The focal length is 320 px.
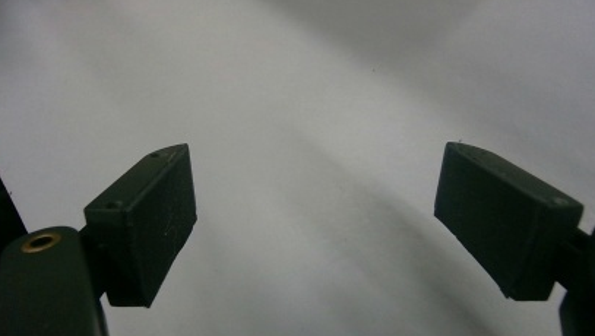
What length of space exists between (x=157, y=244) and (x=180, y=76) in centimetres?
14.2

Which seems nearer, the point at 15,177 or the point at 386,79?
the point at 386,79

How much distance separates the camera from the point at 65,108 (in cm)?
20.9

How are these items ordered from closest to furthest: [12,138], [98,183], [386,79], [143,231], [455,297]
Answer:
[143,231] → [455,297] → [386,79] → [98,183] → [12,138]

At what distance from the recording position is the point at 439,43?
15.5cm

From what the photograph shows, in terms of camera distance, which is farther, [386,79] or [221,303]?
[386,79]

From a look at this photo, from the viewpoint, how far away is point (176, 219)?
0.287ft

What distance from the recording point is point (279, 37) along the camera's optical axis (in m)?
0.184

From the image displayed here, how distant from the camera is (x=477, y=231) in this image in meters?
0.084

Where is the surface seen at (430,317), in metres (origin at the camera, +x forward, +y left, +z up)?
(0.111, -0.046, -0.052)

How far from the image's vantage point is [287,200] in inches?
5.62

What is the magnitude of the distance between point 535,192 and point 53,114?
0.856 ft

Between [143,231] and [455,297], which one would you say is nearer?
[143,231]

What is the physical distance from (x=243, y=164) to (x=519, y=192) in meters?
0.115

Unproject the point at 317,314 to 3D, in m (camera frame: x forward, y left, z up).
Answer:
(0.121, -0.008, -0.056)

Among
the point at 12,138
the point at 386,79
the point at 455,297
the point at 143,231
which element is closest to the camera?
the point at 143,231

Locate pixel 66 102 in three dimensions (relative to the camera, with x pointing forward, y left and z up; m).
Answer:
(0.211, 0.156, 0.044)

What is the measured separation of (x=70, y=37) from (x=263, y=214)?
222mm

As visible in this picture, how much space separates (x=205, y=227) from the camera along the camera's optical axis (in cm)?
14.8

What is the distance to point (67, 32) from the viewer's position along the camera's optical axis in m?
0.243

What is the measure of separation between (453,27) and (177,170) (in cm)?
14.8

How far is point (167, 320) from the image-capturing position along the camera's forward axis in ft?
0.443

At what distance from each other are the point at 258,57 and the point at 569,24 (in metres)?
0.149
